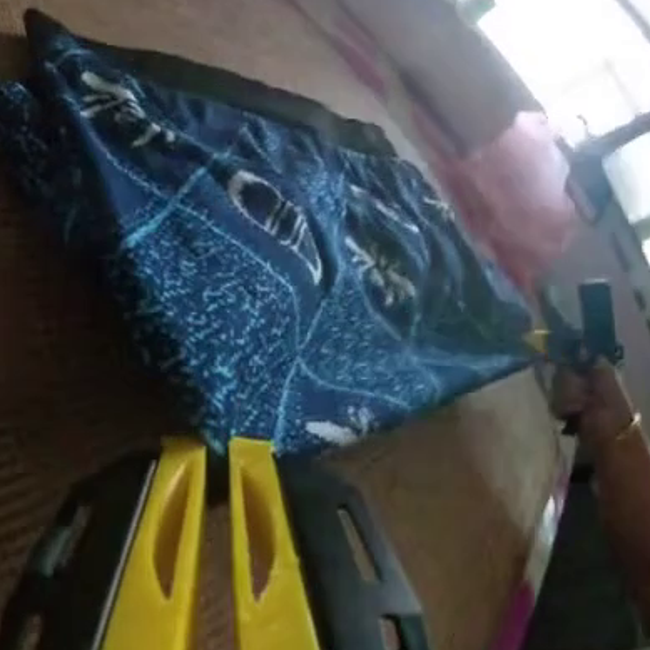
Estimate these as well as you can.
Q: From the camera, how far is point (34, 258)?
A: It's roughly 213 millimeters from the lens.
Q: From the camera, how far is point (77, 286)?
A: It's roughly 225 millimeters from the lens.
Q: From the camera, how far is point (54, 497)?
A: It's roughly 168 millimeters from the lens.
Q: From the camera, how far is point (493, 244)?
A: It's roughly 1318 millimeters from the lens.
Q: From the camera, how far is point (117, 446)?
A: It's roughly 202 millimeters from the lens.
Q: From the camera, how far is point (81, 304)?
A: It's roughly 221 millimeters from the lens.
